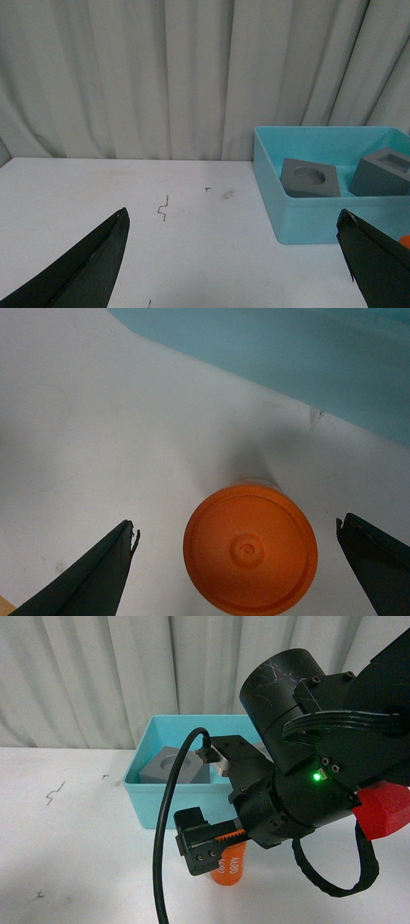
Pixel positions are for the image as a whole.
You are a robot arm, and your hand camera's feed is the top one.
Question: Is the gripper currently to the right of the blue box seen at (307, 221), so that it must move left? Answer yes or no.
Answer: No

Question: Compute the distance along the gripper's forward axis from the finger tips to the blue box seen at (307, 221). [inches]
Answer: Around 8.0 in

